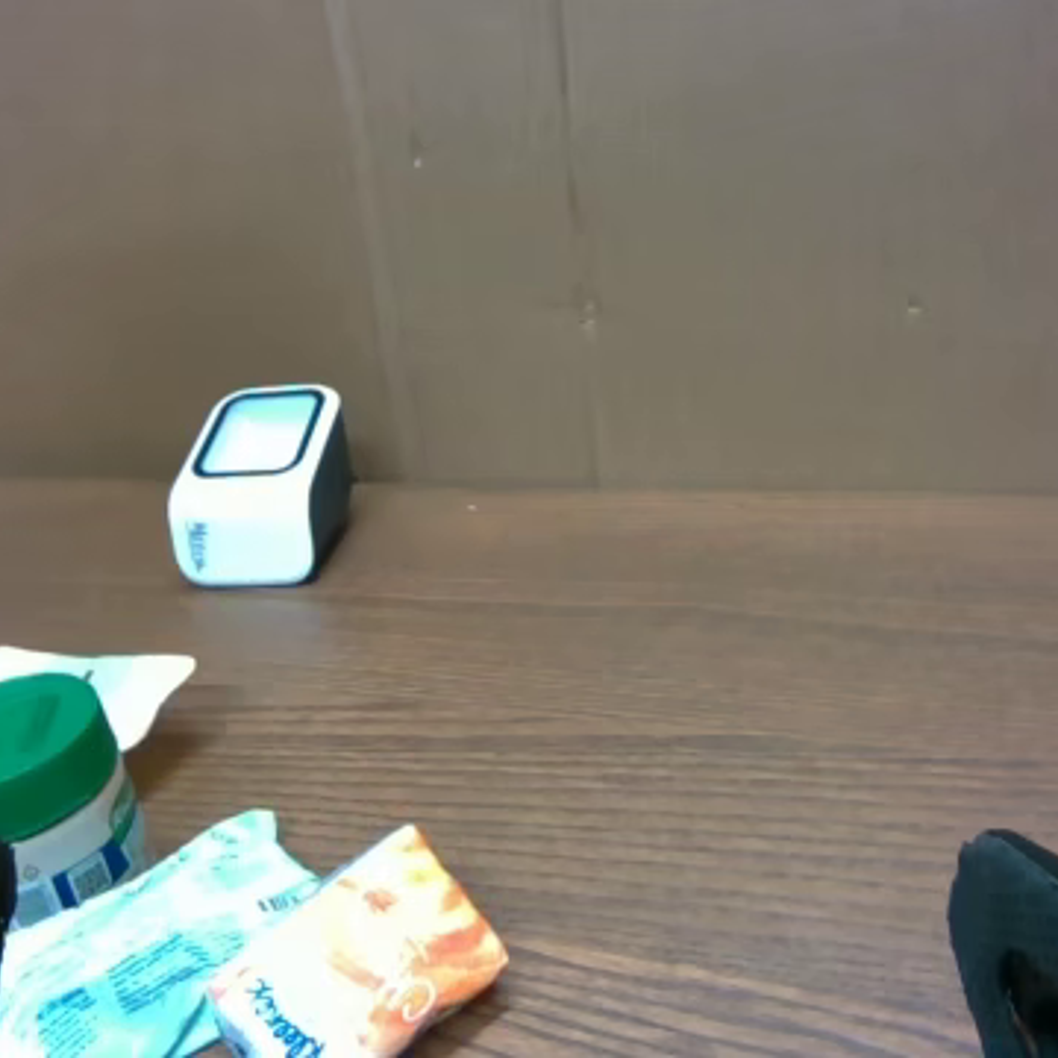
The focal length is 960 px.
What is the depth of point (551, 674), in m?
0.46
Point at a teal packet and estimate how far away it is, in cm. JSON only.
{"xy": [107, 968], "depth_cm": 28.5}
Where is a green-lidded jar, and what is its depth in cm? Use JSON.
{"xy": [10, 762], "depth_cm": 29.9}
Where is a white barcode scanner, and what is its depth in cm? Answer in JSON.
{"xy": [263, 486], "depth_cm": 55.9}
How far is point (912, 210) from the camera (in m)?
0.52
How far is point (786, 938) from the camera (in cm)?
30.6
